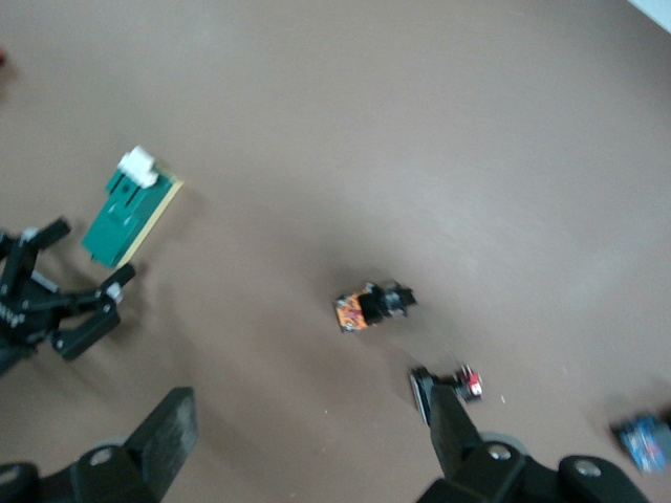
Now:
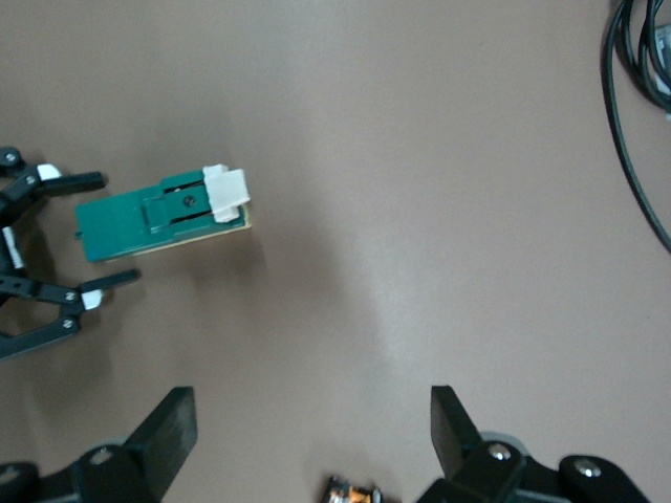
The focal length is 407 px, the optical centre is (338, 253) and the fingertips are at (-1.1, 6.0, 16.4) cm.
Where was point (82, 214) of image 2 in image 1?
[87, 244]
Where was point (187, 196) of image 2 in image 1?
[123, 187]
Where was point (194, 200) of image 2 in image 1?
[128, 186]
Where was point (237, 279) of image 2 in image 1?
[198, 220]
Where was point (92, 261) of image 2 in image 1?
[110, 265]
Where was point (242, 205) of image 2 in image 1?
[155, 166]
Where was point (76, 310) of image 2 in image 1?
[108, 300]
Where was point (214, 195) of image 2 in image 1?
[133, 173]
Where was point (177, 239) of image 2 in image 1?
[142, 218]
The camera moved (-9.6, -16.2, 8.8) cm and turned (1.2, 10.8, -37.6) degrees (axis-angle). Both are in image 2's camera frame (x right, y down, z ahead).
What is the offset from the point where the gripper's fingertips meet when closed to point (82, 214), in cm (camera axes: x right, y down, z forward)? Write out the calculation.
Match in image 1: (87, 244)
Lens distortion: small
With the camera's turn undone = (87, 244) rotated by (-1.2, -10.8, 37.6) degrees = (40, 53)
Shift in y = 53 - 214 = -161 px
Pixels from centre = 53 - 253 = -200 px
Depth = (focal length × move down - pixels from centre × move ahead) / shift = (407 × (-16.2) - (-200) × 8.8) / (-161) = (-6593.4 - (-1760)) / (-161) = -4833.4 / (-161) = 30.0 cm
Right of the camera ≈ -19.1 cm
Down from the camera ≈ -2.9 cm
Offset = (right, down, depth) - fingertips = (-19.1, -2.9, 30.0) - (-1.1, 6.0, 16.4) = (-18.0, -8.9, 13.6) cm
Is that point where the fingertips would close? no
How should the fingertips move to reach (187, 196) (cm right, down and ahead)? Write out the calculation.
Match in image 1: (123, 187)
Lens distortion: small
With the camera's turn undone = (123, 187) rotated by (-1.2, -10.8, 37.6) degrees = (117, 33)
Shift in y = 33 - 196 = -163 px
Pixels from centre = 33 - 253 = -220 px
Depth = (focal length × move down - pixels from centre × move ahead) / shift = (407 × (-16.2) - (-220) × 8.8) / (-163) = (-6593.4 - (-1936)) / (-163) = -4657.4 / (-163) = 28.6 cm
Right of the camera = (x - centre x) × depth / focal length = (187 - 338) × 28.6 / 407 = -10.6 cm
Down from the camera = (y - centre y) × depth / focal length = (196 - 253) × 28.6 / 407 = -4.0 cm
Offset = (right, down, depth) - fingertips = (-10.6, -4.0, 28.6) - (-1.1, 6.0, 16.4) = (-9.5, -10.0, 12.2) cm
Is that point where the fingertips would close? no
